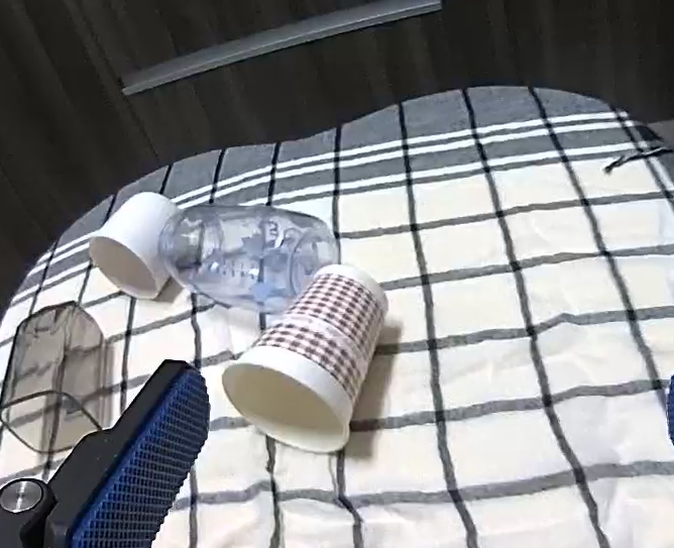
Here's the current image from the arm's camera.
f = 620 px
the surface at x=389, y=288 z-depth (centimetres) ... 41.7
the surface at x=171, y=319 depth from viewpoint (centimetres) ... 47.0
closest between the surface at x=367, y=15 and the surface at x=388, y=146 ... surface at x=388, y=146
